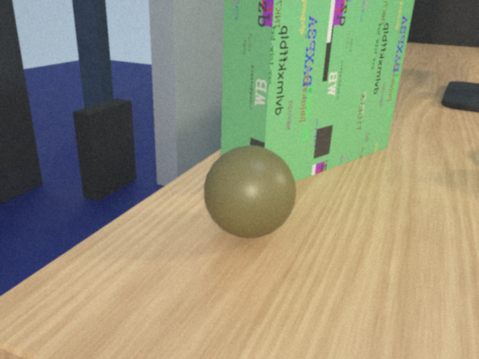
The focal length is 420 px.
**Question:** What depth would a depth sensor at the camera report for the ball @ [250, 191]?
**Answer:** 0.248 m

**Question:** Quick sanity check: point [316, 1] more than 0.14 m out from the camera?
**Answer:** Yes

**Question:** Taking 0.33 m as the threshold, is point [246, 202] beyond it from the camera?
**Answer:** No

**Question:** Compute the depth of point [370, 6] in camera coordinates.
**Answer:** 0.361 m

**Question:** How far is it from the ball @ [250, 191] over to point [316, 1]?
**Answer:** 0.163 m

**Question:** What's the distance to point [397, 34] from the camera position?
**Answer:** 0.403 m

**Question:** Give the depth of point [174, 99] relative to the camera.
**Answer:** 1.927 m

